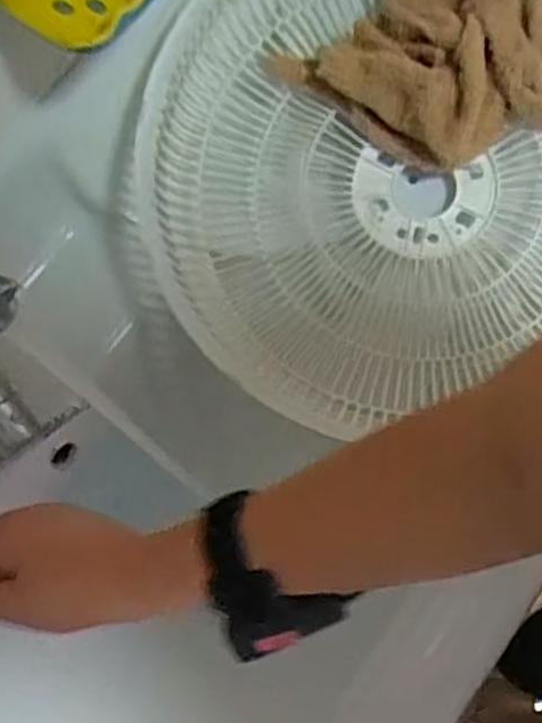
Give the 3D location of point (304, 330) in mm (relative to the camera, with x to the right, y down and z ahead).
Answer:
(25, -21, 614)

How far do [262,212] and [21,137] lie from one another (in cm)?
16.3

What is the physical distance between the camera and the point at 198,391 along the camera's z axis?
672mm

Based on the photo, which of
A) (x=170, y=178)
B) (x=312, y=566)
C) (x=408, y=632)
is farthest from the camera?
(x=170, y=178)

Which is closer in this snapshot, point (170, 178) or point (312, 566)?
point (312, 566)

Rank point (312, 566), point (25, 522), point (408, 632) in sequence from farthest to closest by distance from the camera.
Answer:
point (408, 632) → point (25, 522) → point (312, 566)

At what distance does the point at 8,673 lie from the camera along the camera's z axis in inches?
23.92

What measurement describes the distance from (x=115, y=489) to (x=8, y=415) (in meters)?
0.12

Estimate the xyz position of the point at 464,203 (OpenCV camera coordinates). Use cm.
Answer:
(13.9, -11.0, 60.9)

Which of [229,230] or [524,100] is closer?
[524,100]

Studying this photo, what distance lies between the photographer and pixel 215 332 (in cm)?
59.1

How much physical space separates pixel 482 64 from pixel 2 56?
0.30m

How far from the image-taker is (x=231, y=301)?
62.1 cm

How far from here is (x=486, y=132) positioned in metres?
0.59

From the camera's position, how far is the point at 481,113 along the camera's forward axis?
582 millimetres

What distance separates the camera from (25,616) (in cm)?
44.4

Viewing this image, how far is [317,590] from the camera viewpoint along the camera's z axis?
412mm

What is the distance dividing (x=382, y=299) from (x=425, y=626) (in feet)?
0.78

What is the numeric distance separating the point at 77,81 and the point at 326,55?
163 millimetres

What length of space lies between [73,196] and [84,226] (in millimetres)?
21

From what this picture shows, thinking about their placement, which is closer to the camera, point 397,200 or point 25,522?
point 25,522

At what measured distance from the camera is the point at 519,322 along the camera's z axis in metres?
0.60

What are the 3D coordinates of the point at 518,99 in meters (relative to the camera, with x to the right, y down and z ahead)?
(0.168, -0.172, 0.580)
